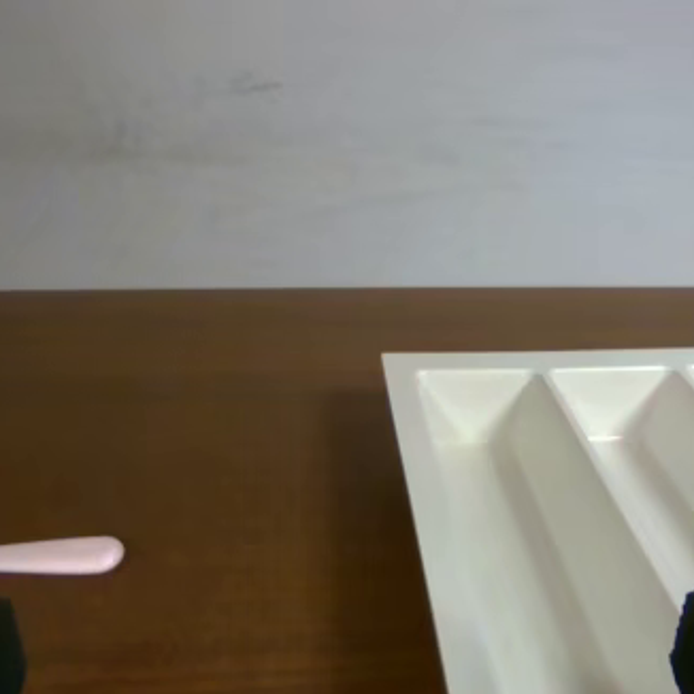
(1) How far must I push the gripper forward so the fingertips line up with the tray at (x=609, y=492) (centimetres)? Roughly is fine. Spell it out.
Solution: nineteen centimetres
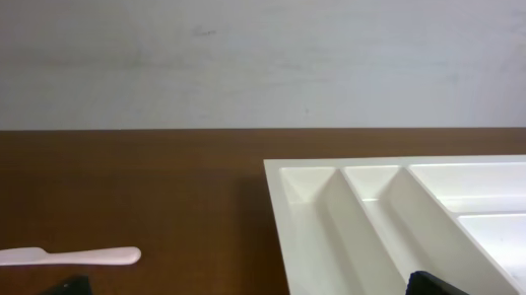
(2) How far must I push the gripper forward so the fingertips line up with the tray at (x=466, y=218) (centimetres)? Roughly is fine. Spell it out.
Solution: twenty-one centimetres
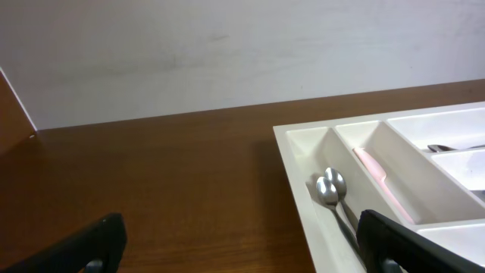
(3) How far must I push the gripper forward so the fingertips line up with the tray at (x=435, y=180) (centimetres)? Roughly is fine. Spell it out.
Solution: sixteen centimetres
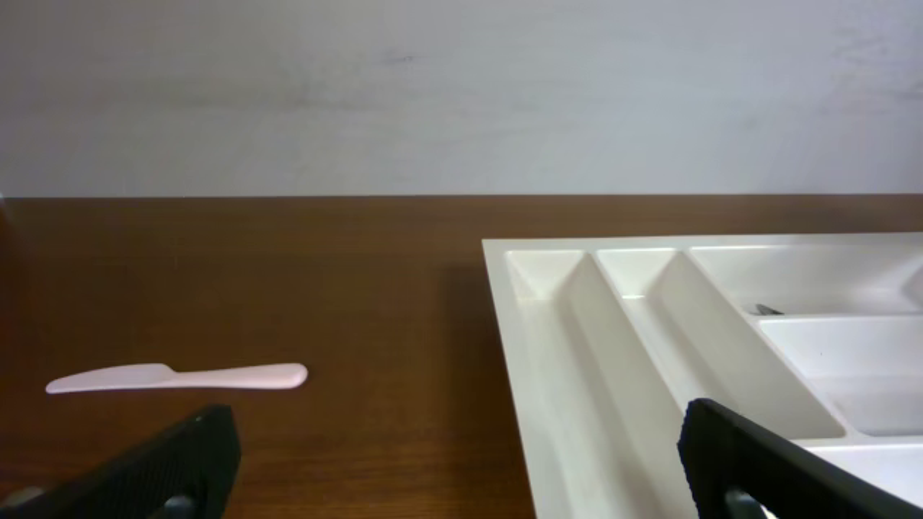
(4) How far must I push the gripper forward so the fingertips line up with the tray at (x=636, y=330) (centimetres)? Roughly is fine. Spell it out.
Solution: nineteen centimetres
